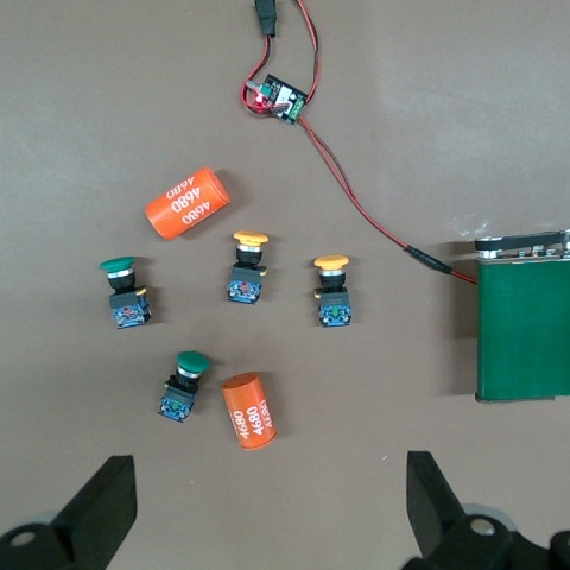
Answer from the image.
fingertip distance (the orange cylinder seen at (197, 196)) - 371 mm
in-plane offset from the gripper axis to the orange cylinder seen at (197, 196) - left: 101 mm and up: 132 mm
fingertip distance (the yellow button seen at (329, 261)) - 361 mm
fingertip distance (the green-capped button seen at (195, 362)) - 396 mm
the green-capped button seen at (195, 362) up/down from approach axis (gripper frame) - down: 56 mm
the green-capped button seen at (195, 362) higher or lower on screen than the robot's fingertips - higher
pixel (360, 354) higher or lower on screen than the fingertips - higher
